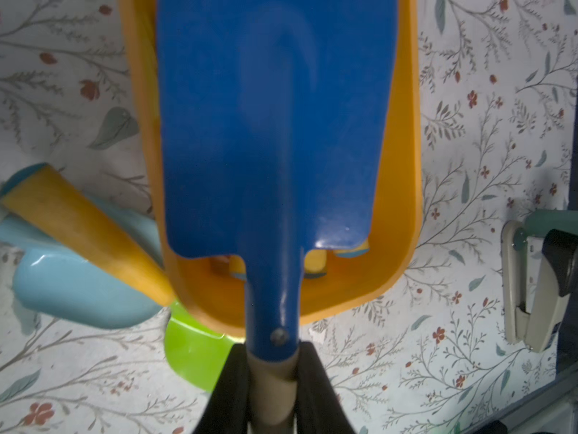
### Does the stapler at column 541, row 287 appear closer to the camera than the storage box at column 403, row 188 in this picture?
No.

### Please report the distance between the lens and the surface at column 421, row 339. Give it in centimeters. Just the number.
28.2

### Range to the surface at column 408, row 224? Give it in centimeters. Just the number.
17.5

### What's the depth of the surface at column 91, row 285 in this frame? Give it in centimeters. Just the number.
14.6

### How far away does the surface at column 400, row 294 sit from the point where this was shot? Give it in centimeters. Just the number.
26.2

### How far away from the viewer does the surface at column 459, row 140 sit? Give it in centimeters. Just the number.
27.9

